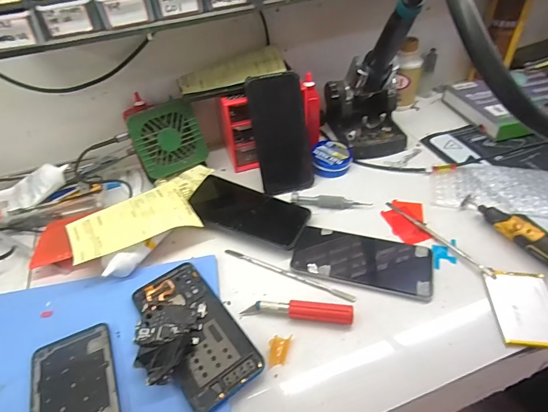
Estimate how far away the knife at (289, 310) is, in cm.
38.9
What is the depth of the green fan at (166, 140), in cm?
55.5
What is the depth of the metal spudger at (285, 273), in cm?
43.4
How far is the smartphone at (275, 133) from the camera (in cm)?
52.6
